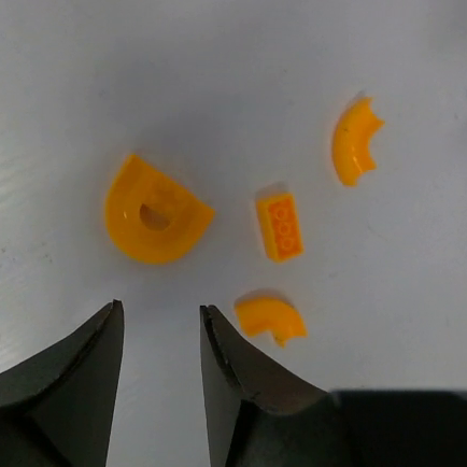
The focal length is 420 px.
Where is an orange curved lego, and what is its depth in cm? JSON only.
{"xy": [155, 220], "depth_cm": 19.7}
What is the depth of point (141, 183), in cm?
19.0
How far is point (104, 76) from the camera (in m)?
0.180
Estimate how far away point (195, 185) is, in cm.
20.2
